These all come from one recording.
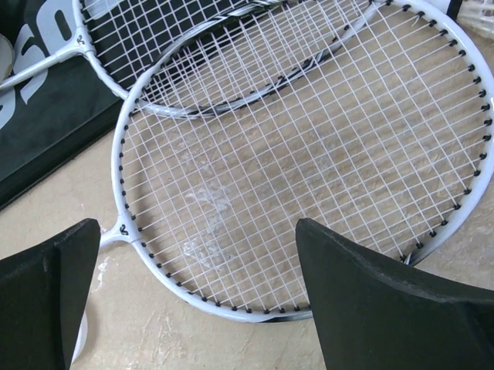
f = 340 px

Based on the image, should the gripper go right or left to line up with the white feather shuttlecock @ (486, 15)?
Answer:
right
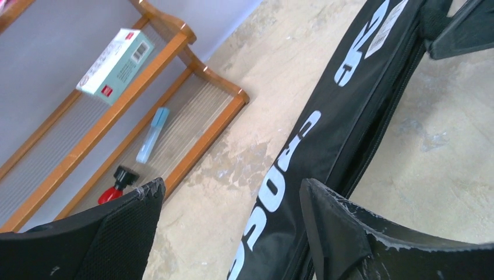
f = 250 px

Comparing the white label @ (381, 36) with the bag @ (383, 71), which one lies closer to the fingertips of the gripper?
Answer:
the bag
